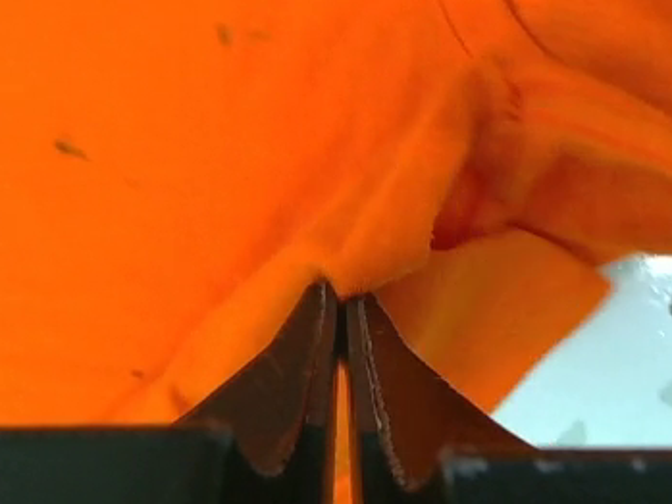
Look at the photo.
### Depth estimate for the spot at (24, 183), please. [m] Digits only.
0.243

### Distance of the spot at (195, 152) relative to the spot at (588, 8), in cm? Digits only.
11.6

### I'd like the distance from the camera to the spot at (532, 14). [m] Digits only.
0.187

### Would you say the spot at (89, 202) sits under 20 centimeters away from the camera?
no

